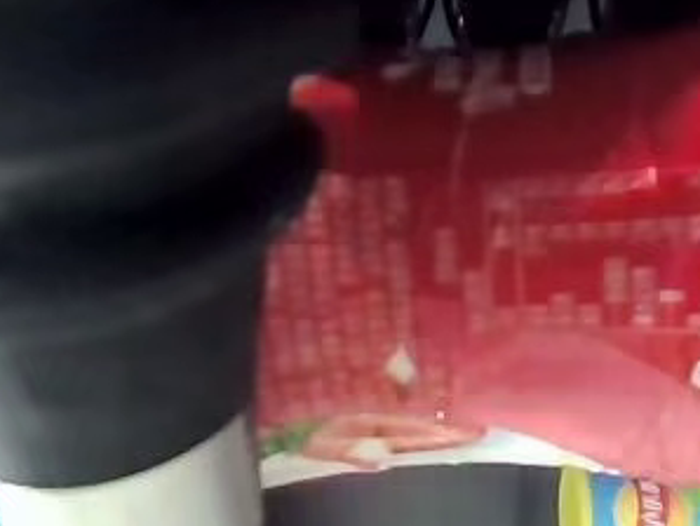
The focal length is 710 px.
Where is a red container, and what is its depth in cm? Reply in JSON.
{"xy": [562, 257], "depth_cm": 7.9}
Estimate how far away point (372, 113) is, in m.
0.08
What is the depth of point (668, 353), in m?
0.08
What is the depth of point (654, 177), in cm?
7.6
